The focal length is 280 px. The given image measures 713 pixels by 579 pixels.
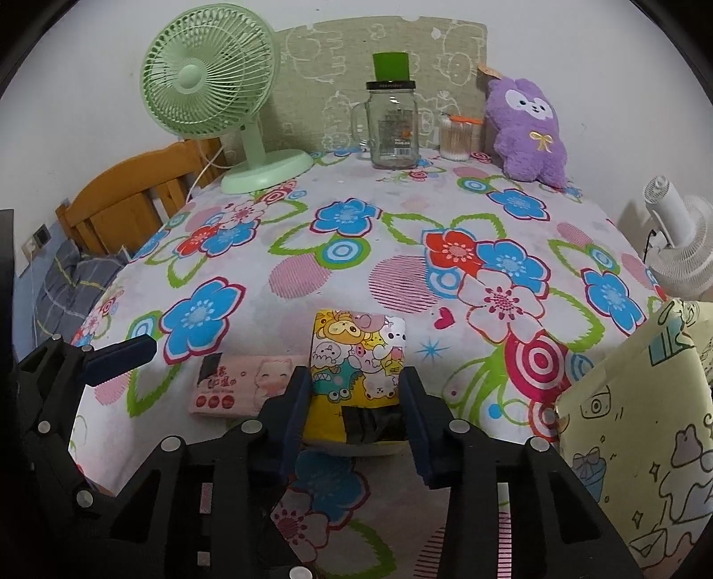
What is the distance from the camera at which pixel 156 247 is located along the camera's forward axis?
12.27 inches

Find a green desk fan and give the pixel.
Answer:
(210, 76)

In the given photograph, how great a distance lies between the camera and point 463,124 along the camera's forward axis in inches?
13.48

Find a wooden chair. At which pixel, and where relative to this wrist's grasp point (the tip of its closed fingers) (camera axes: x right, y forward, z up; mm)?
[134,196], offset (-633, 424, 350)

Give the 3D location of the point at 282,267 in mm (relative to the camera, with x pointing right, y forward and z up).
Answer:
(-63, 234, 33)

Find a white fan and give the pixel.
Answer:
(682, 250)

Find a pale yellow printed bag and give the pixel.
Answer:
(637, 423)

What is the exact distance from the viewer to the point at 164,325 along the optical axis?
7.97 inches

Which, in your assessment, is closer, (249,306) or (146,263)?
(249,306)

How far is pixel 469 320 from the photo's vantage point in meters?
0.174

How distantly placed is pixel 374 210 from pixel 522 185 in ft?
0.794

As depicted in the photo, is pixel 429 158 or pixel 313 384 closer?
pixel 313 384

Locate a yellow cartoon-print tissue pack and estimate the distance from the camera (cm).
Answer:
(357, 352), 12.6 cm

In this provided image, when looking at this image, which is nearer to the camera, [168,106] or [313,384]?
[313,384]

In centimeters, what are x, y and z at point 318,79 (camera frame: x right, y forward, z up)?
(-6.7, 38.2, 42.5)

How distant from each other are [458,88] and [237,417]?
0.575m

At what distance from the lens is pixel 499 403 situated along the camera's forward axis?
13.2cm

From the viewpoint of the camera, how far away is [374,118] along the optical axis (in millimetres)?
325

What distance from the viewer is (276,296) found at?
0.210 meters

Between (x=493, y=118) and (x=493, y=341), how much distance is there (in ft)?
1.312

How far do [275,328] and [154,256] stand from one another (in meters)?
0.251

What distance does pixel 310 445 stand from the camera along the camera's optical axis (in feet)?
0.376

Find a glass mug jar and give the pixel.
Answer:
[395, 129]
